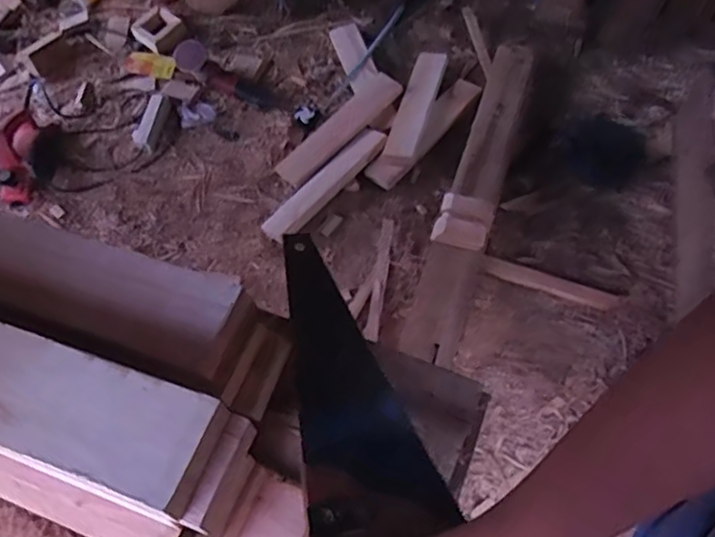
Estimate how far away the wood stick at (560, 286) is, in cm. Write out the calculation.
Edges: (483, 264), (617, 305)
True size ~ 32.4 cm
Apparent size = sqrt((617 - 483)**2 + (305 - 264)**2) = 140 px
Focal length ~ 630 px
Distance = focal length * true size / apparent size = 630 * 32.4 / 140 = 145.8 cm
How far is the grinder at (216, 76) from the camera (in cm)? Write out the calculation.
Edges: (177, 46), (270, 109)
True size ~ 32.7 cm
Apparent size = sqrt((270 - 177)**2 + (109 - 46)**2) = 112 px
Distance = focal length * true size / apparent size = 630 * 32.7 / 112 = 183.9 cm
